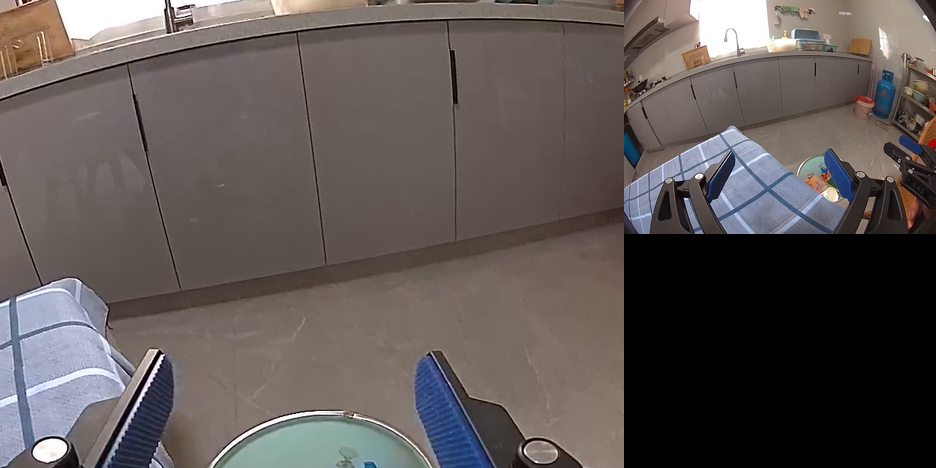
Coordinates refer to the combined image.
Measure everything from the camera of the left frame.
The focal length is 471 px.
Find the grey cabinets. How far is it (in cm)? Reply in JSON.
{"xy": [230, 161], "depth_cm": 118.7}
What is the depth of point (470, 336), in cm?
109.1
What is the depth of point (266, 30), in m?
1.049
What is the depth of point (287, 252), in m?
1.316
